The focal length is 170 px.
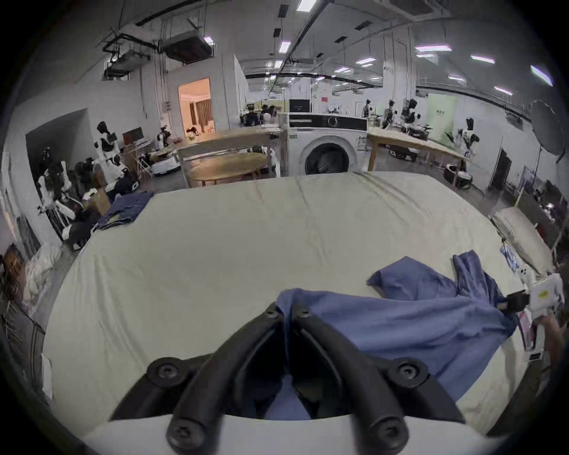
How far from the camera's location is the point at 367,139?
1.065 m

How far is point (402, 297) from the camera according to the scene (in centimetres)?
25.3

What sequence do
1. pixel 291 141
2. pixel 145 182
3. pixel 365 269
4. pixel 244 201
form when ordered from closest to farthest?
pixel 365 269 → pixel 244 201 → pixel 291 141 → pixel 145 182

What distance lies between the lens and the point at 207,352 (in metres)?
0.203

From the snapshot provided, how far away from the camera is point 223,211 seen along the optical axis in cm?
52.6

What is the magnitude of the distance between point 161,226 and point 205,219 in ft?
0.555

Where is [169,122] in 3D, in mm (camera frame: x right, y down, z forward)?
(-3777, -3440, 3957)

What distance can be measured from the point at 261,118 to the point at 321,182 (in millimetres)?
1983

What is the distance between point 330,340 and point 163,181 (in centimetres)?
348.1

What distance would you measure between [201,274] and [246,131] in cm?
113.0

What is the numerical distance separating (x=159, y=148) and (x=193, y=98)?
11.575 feet

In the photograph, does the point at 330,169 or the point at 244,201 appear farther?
the point at 330,169

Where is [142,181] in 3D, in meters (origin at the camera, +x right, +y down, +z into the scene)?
(-3.035, -0.992, 2.696)

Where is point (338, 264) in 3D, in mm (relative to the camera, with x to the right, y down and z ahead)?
(115, 78, 344)

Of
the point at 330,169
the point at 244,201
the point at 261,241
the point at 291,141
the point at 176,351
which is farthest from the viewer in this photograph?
the point at 330,169

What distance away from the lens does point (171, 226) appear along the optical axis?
469 millimetres

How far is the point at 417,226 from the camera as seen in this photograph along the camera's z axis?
16.78 inches

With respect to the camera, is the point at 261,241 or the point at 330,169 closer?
the point at 261,241

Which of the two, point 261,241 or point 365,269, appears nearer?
point 365,269

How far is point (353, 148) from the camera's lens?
1.076 metres

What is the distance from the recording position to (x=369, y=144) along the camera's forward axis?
3.648ft

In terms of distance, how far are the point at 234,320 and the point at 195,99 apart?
682.4 cm

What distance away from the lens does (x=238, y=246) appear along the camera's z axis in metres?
0.395
